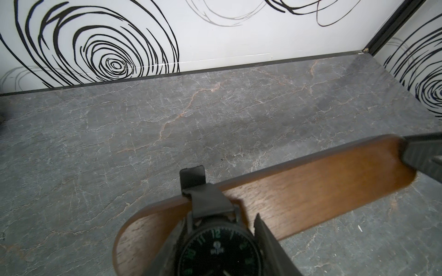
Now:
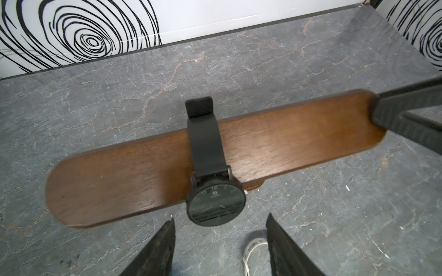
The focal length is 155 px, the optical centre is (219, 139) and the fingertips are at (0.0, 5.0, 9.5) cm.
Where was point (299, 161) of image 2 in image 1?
[325, 213]
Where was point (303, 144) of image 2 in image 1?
[333, 194]
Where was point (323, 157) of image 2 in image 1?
[350, 207]
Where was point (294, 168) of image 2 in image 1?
[317, 222]
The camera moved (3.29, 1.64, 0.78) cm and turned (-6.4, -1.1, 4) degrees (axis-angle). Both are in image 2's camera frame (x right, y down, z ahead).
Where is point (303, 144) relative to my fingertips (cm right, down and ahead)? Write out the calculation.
In image 1: (333, 194)
Lens distortion: small
With the camera's turn undone = (333, 194) rotated by (6.4, 1.1, -4) degrees = (337, 168)
Disparity in x = 337 - 303 = 34 px
Pixels from centre = 337 - 219 = 118 px
Depth = (focal length × move right - pixels from centre × move ahead) / disparity = (155 × 3.29 - 118 × 0.78) / 34 = (509.95 - 92.04) / 34 = 417.91 / 34 = 12.3 cm
Right of the camera = (x - centre x) × depth / focal length = (303 - 219) × 12.3 / 155 = 6.7 cm
Down from the camera = (y - centre y) × depth / focal length = (144 - 139) × 12.3 / 155 = 0.4 cm
Offset = (right, down, depth) - fingertips = (6.7, 0.4, 12.3) - (0.0, 5.0, 9.5) = (6.7, -4.6, 2.8) cm
Would the fingertips close on that exact spot? no
